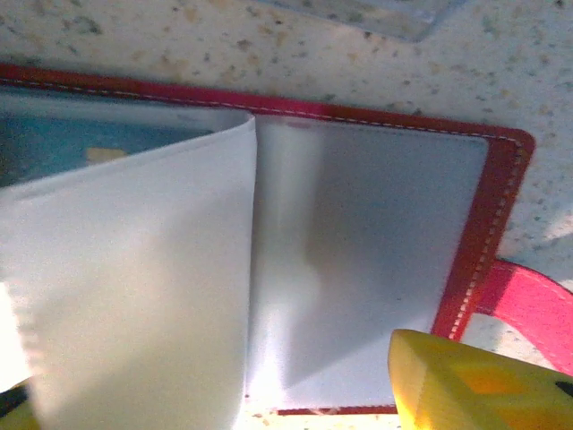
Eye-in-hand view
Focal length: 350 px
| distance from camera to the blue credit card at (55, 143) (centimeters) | 8 |
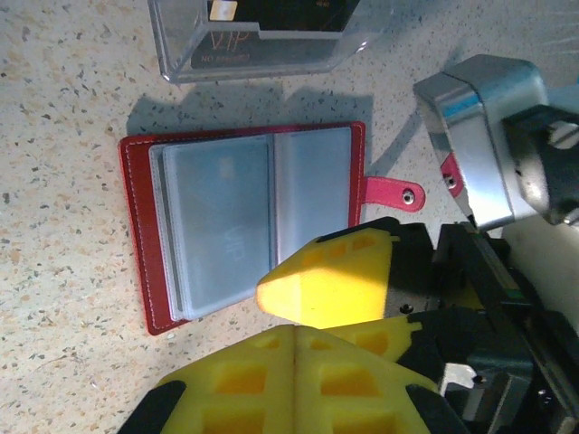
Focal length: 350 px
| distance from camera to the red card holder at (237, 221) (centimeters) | 19 |
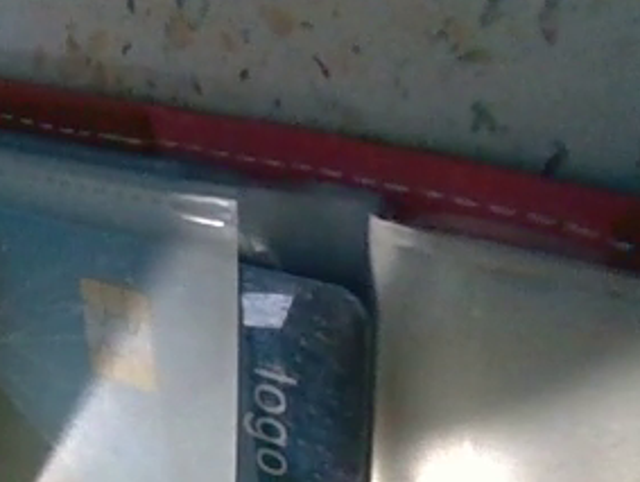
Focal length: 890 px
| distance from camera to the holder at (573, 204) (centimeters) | 6 |
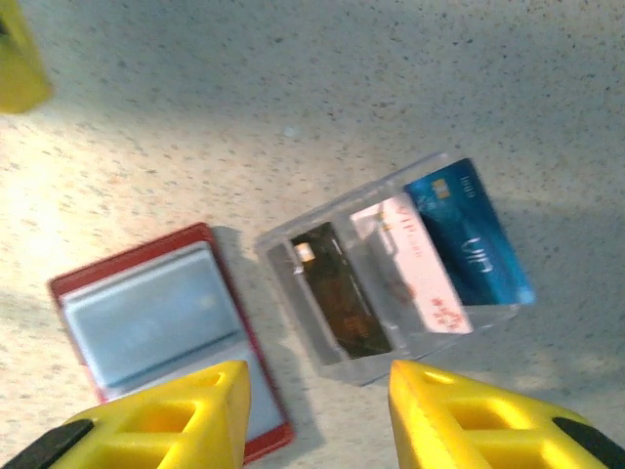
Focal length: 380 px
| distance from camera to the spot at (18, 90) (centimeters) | 13 |
